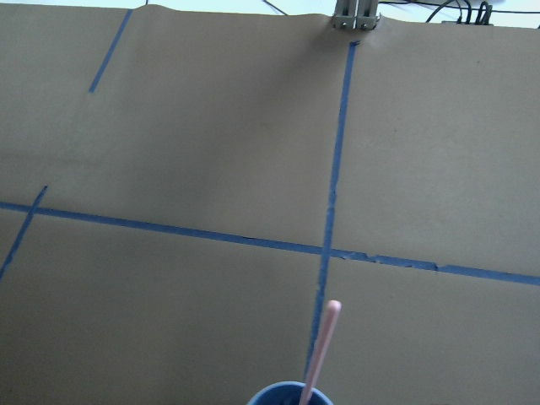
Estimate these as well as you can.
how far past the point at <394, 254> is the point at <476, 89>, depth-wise 0.093 metres
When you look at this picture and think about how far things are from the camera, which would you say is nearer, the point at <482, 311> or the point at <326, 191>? the point at <482, 311>
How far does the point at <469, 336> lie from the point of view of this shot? 0.413 metres
